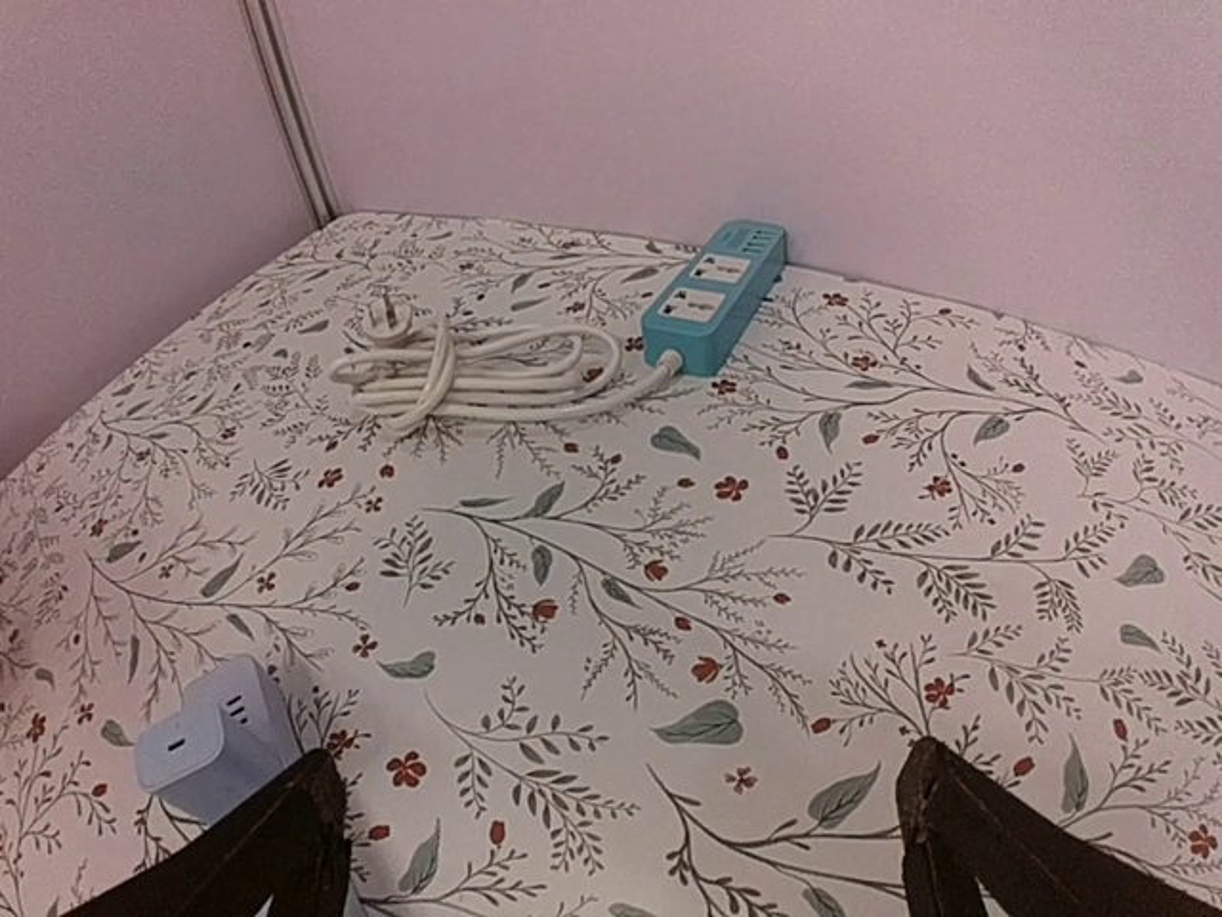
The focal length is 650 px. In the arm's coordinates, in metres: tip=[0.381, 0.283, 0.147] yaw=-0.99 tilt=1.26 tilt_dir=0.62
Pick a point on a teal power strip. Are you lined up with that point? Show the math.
Teal power strip: at (697, 319)
Where the gripper would land, going straight down: (678, 904)
Offset right in the image ≈ 0.037 m
Offset up in the image ≈ 0.301 m
Image right, in the arm's axes = (cos(yaw), sin(yaw)) = (cos(-0.99), sin(-0.99)) = (0.549, -0.836)
Image up, in the arm's axes = (-sin(yaw), cos(yaw)) = (0.836, 0.549)
Move = offset right · image right + offset up · image up = 0.037 · (0.549, -0.836) + 0.301 · (0.836, 0.549) = (0.272, 0.134) m
New position = tip + move = (0.381, 0.283) + (0.272, 0.134) = (0.653, 0.417) m
Length of the move = √(0.272² + 0.134²) = 0.303 m
Lined up (within 0.02 m)? 0.303 ≥ 0.02, so no
